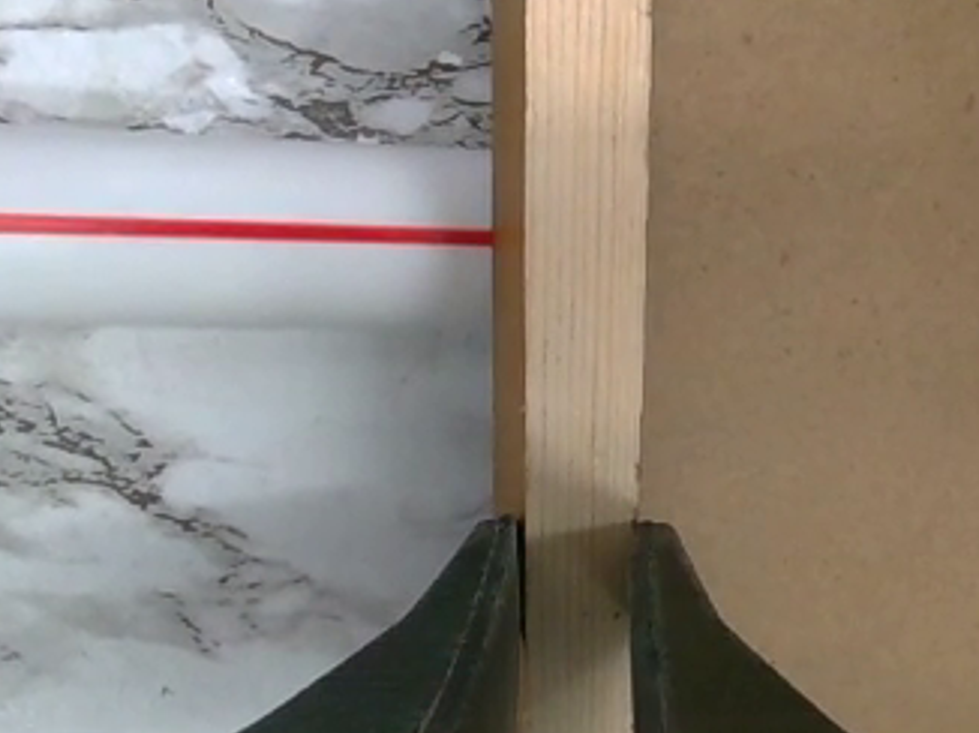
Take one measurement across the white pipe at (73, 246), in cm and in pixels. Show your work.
Actual size ≈ 2.3 cm
Edge pixels: (72, 321), (77, 129)
Apparent size = √((77 - 72)² + (321 - 129)²) = 192 px
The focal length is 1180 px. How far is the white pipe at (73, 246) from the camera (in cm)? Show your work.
Distance = focal length × actual size / apparent size = 1180 × 2.3 / 192 = 14.1 cm
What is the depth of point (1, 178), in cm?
13.7
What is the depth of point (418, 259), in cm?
15.2
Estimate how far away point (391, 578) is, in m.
0.181
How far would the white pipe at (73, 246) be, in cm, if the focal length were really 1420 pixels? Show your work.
Distance = focal length × actual size / apparent size = 1420 × 2.3 / 192 = 17.0 cm
